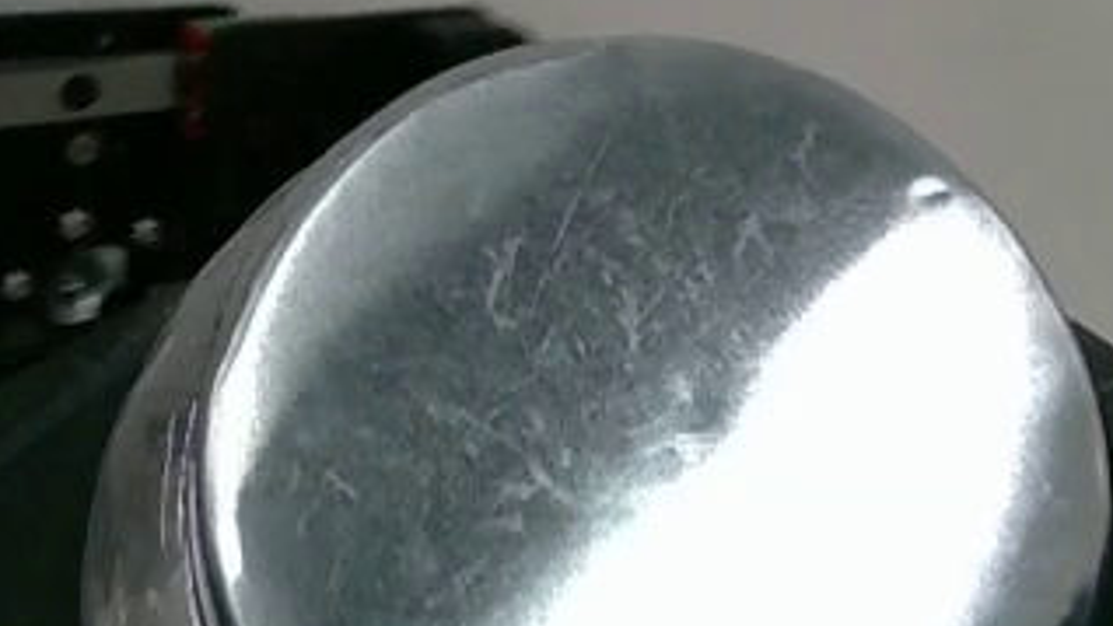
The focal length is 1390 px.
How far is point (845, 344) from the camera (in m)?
0.090
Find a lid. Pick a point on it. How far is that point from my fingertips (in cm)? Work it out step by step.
Where the fingertips would meet: pixel (592, 301), depth ≈ 14.9 cm
Lid: pixel (652, 470), depth ≈ 8.4 cm
Ahead = object depth - fingertip depth = 8.4 - 14.9 = -6.5 cm
Right of the fingertips ≈ 0.6 cm
Down from the fingertips ≈ 0.2 cm
Distance = √(ahead² + right² + down²) = √((-6.5)² + 0.6² + 0.2²) = 6.5 cm
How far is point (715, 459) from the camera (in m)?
0.085
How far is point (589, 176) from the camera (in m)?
0.093
